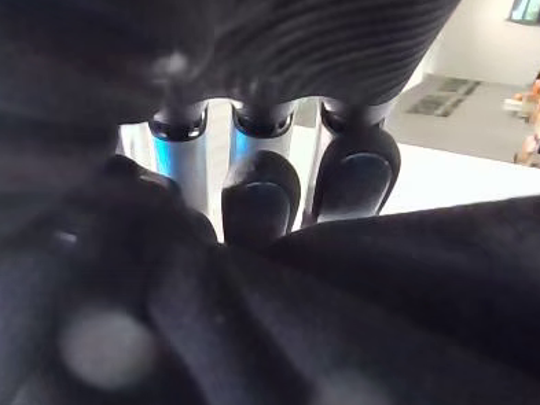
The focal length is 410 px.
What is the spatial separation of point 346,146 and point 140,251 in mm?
57

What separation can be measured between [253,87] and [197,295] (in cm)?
4.0

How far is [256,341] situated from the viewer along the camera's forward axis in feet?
0.20

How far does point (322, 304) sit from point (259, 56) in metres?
0.04

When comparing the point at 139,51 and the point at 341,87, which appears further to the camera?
the point at 341,87

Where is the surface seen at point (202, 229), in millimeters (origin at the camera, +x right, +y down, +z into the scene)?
(-15, 6, 93)

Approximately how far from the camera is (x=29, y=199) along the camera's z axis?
2.66 inches

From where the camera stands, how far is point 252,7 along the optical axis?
0.06 metres

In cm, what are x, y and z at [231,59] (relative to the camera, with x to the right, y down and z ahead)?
(-0.7, -2.4, 7.3)

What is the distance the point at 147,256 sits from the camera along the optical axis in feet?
0.24

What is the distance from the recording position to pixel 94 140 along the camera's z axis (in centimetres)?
6.8

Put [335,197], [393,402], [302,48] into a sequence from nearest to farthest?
[393,402]
[302,48]
[335,197]

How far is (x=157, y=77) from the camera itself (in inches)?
2.47

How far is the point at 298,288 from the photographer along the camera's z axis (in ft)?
0.21

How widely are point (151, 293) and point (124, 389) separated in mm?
16

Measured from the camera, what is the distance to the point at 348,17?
6.9 centimetres

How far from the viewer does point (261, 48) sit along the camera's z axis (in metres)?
0.07

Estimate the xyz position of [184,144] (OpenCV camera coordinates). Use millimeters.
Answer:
(-22, -15, 110)

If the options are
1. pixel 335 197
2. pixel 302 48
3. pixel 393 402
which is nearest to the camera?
pixel 393 402

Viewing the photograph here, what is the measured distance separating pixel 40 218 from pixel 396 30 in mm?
68

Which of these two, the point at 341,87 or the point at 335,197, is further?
the point at 335,197

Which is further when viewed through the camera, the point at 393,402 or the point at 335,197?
the point at 335,197

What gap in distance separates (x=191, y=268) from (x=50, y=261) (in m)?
0.03
